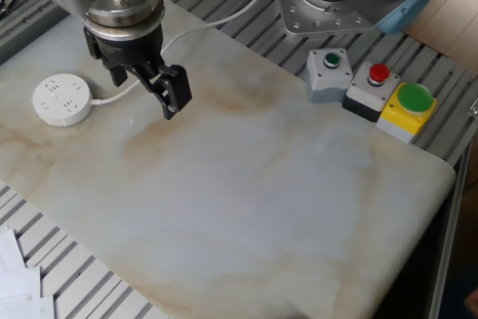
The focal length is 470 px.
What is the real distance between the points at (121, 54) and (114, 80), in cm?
13.4
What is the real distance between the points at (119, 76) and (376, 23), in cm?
51.3
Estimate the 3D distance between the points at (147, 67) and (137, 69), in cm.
1.7
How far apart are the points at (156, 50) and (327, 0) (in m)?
0.567
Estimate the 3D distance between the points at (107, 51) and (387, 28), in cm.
57.2
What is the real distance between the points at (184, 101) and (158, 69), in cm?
5.4
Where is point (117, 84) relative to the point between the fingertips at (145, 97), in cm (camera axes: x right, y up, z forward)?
-3.9, 1.9, 0.7
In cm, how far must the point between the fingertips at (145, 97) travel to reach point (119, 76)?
4.6
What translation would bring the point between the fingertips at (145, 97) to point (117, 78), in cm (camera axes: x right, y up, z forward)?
-3.7, 2.6, -0.1
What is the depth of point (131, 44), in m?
0.500
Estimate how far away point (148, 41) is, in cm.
51.0
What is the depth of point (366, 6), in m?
0.890
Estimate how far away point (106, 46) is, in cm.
50.8
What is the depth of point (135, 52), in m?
0.511
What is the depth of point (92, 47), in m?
0.598
